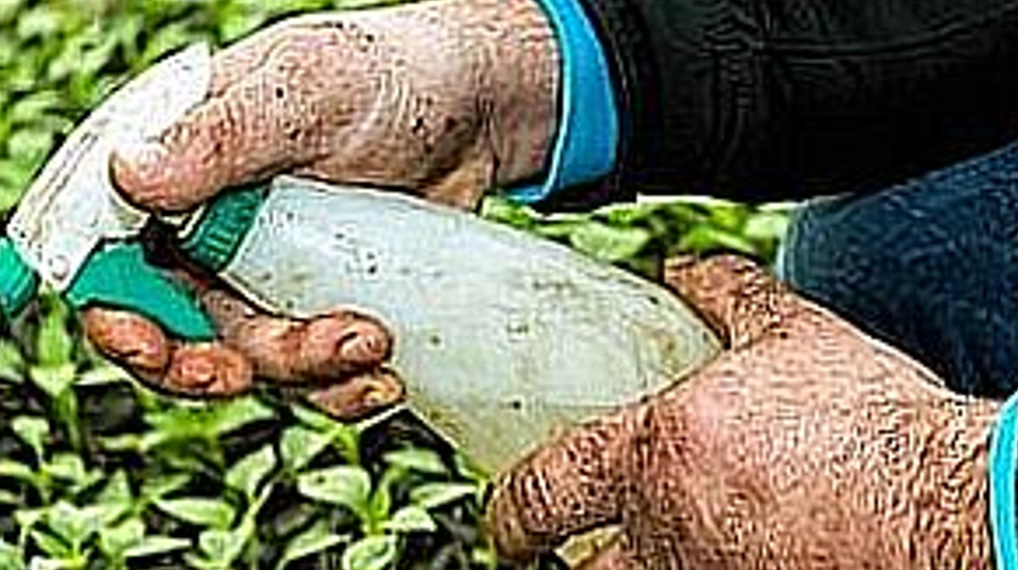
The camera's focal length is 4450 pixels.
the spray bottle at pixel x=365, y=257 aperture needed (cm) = 7
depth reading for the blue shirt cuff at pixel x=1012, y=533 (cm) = 130
